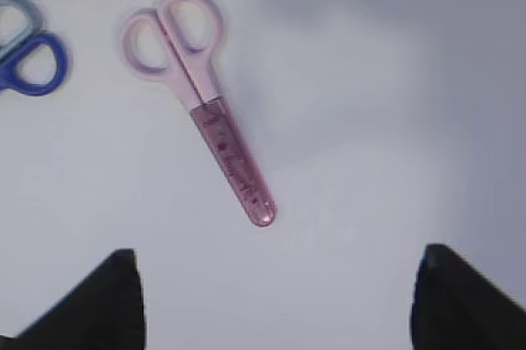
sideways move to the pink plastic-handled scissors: Left 39 millimeters.
